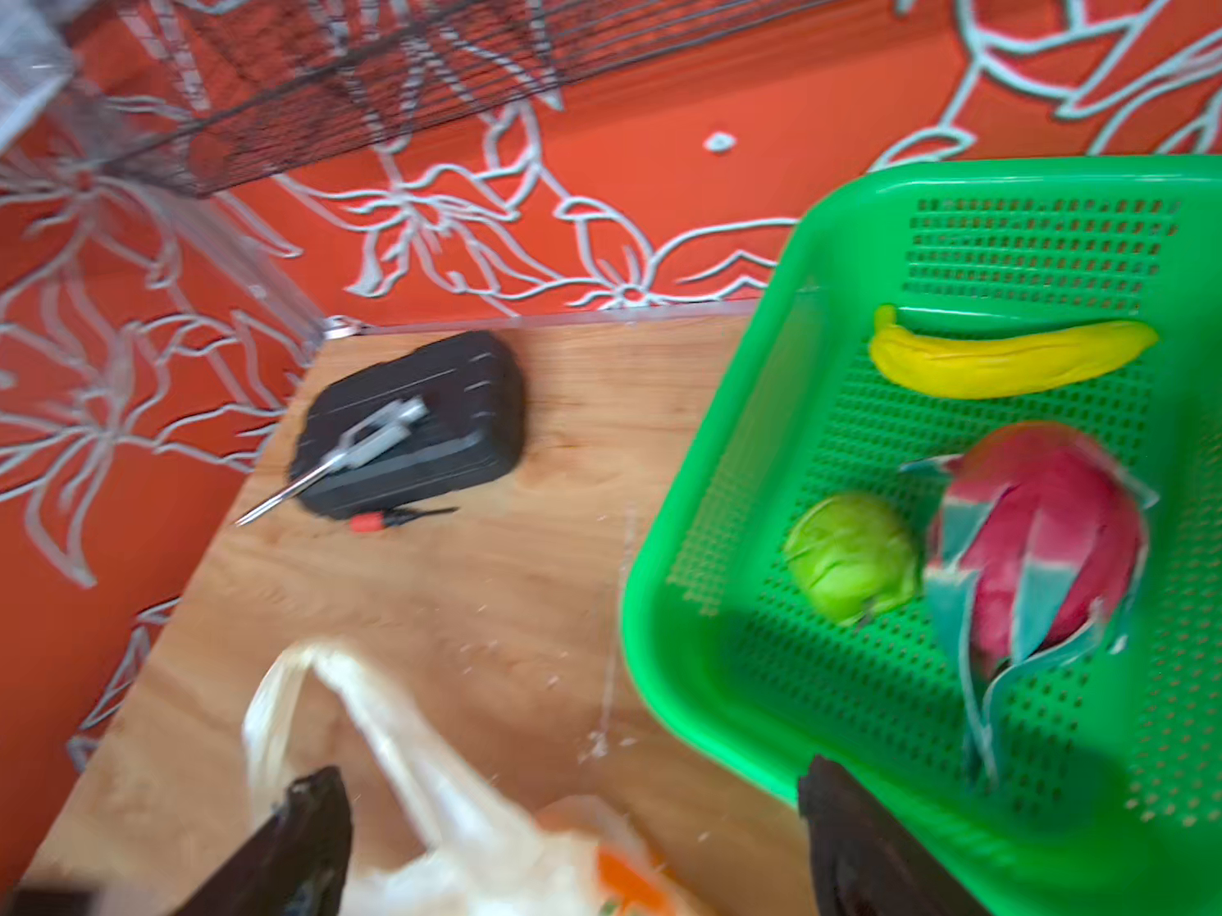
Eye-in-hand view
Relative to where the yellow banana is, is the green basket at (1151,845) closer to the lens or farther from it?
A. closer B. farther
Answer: A.
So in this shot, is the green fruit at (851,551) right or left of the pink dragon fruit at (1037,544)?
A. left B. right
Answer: A.
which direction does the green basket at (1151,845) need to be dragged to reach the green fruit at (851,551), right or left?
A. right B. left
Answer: B.
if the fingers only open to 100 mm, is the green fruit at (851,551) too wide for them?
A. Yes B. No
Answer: B.
